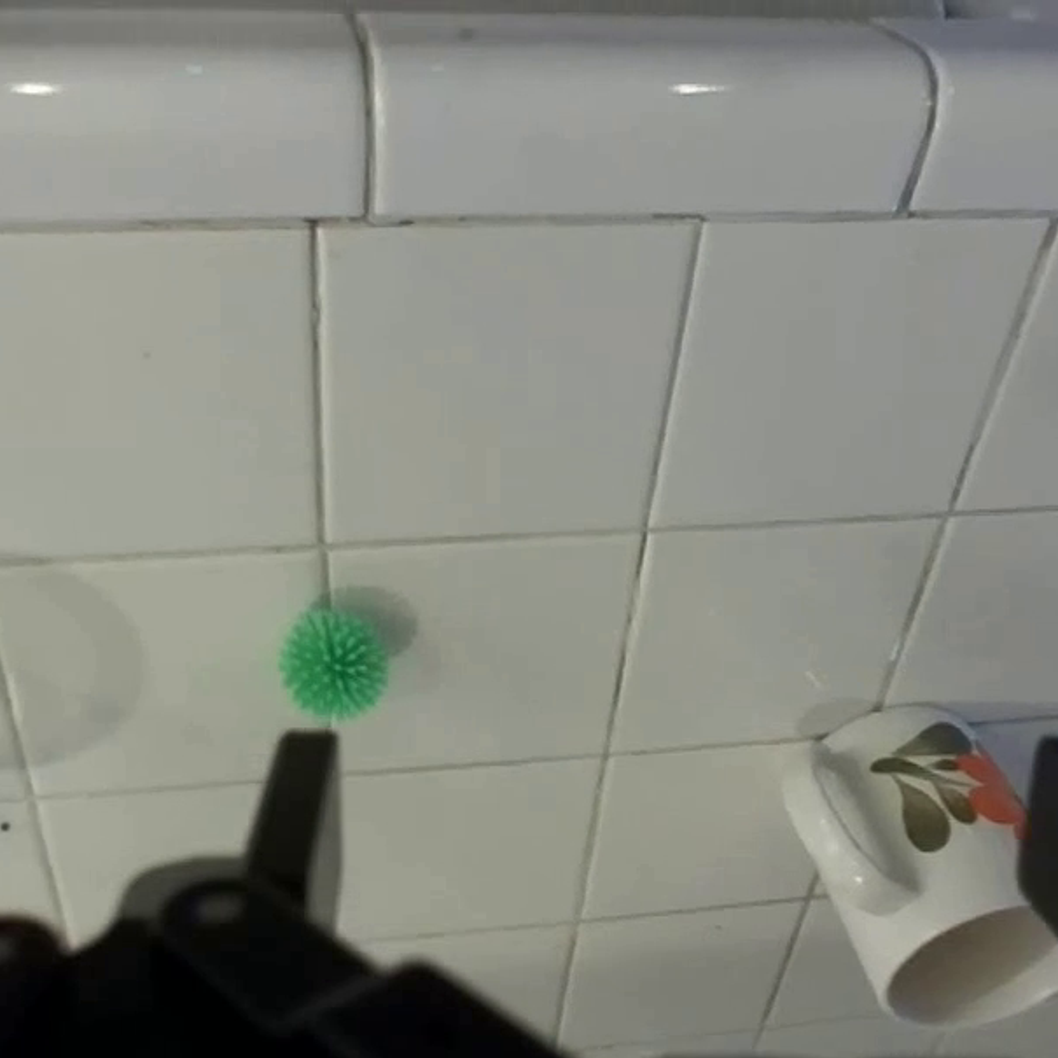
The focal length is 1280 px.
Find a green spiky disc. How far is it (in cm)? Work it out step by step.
Location: (331, 653)
Opposite edges: (280, 663), (387, 663)
Size in the image = 387 - 280 = 107 px
Real size ≈ 3.7 cm
Depth = focal length · real size / size in the image = 1280 · 3.7 / 107 = 44.3 cm
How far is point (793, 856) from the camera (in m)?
0.58
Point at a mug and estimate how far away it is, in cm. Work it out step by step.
Location: (906, 810)
Opposite edges: (860, 720), (1004, 1017)
Size in the image = √((1004 - 860)² + (1017 - 720)²) = 330 px
Real size ≈ 13.2 cm
Depth = focal length · real size / size in the image = 1280 · 13.2 / 330 = 51.2 cm
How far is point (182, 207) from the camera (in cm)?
34.4
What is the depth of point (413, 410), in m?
0.40
